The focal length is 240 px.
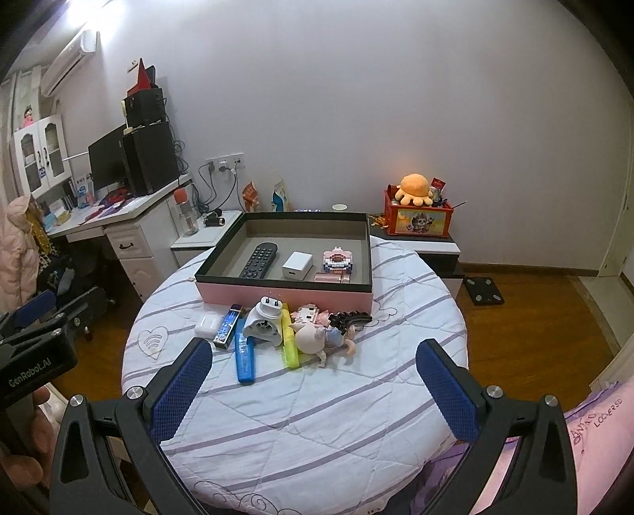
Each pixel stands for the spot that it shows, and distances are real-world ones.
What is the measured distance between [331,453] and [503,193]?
1.61 metres

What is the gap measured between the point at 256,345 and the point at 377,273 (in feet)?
0.79

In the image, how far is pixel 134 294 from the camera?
5.049ft

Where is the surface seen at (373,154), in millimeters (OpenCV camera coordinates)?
(312, -604, 1129)

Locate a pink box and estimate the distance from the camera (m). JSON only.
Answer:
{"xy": [285, 295], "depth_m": 0.353}

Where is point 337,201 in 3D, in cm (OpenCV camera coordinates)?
(14.0, -39.1, 131.3)

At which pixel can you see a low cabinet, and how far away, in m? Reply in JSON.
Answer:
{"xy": [431, 241], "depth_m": 1.072}

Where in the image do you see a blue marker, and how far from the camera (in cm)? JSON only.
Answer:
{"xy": [245, 358], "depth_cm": 29.4}

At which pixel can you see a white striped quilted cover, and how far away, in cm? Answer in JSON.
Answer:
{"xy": [317, 415], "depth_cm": 23.6}

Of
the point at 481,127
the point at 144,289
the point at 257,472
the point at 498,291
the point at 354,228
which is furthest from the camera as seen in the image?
the point at 498,291

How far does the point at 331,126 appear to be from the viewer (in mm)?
1069

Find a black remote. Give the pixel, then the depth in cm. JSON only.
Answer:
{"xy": [258, 260], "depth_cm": 45.2}

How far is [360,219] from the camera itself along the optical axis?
505 mm

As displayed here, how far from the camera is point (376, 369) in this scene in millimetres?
278

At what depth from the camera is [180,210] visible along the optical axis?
3.662 ft

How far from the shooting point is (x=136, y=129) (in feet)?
2.66

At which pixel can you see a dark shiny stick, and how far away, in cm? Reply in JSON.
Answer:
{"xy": [228, 326], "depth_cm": 33.5}

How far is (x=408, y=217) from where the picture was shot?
1069mm

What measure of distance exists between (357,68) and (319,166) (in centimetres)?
57.4

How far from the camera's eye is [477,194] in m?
1.15

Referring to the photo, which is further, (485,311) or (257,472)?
(485,311)

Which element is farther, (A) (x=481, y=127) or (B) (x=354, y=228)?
(A) (x=481, y=127)

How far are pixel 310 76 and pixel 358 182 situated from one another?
625 mm
